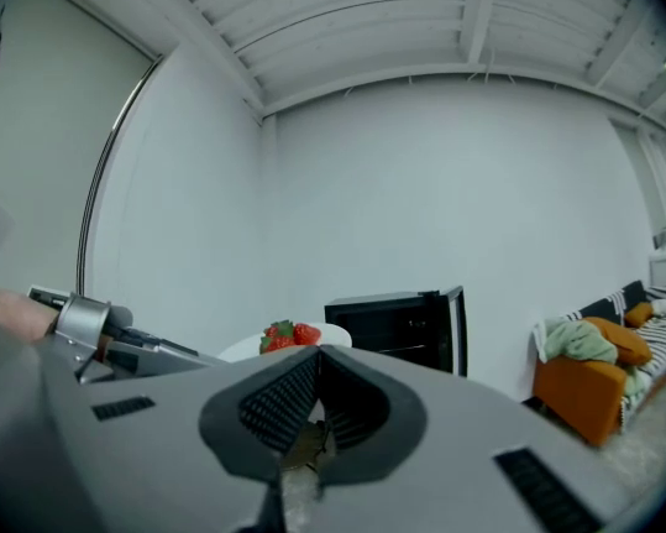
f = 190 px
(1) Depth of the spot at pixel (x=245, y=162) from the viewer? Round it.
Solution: The spot at pixel (x=245, y=162) sits about 117 centimetres away.
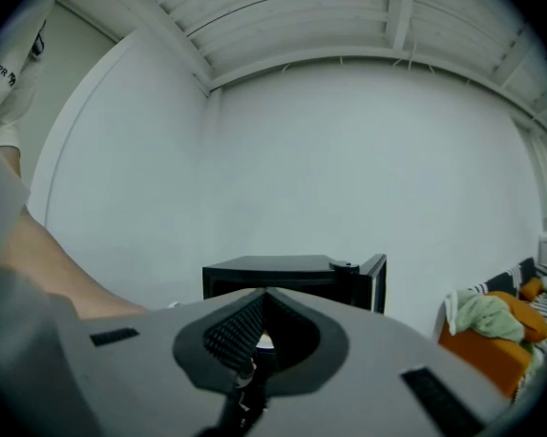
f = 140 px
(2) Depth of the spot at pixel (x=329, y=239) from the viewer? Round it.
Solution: The spot at pixel (x=329, y=239) sits about 84 centimetres away.
